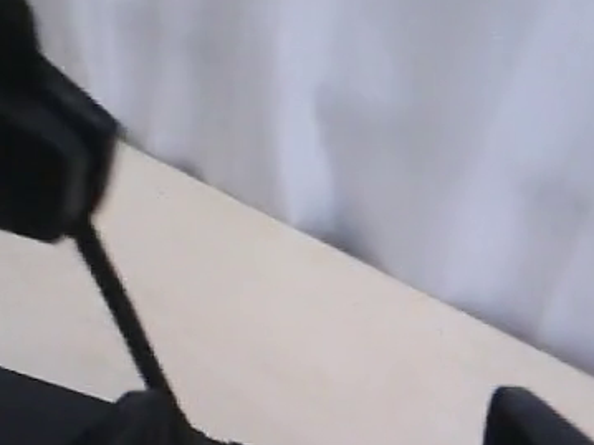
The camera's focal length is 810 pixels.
Question: Under 20 cm from the camera, the point at x=586, y=15?
a. No
b. Yes
Answer: a

Question: what depth is the point at x=293, y=392 at
a. 49.6 cm
b. 33.9 cm
Answer: a

Question: Camera distance of the point at x=232, y=86?
a. 63.2 cm
b. 30.2 cm
c. 43.7 cm
Answer: a

Question: How far back from the lens is the point at x=388, y=27?
a. 112.0 cm
b. 25.4 cm
c. 53.3 cm
Answer: c

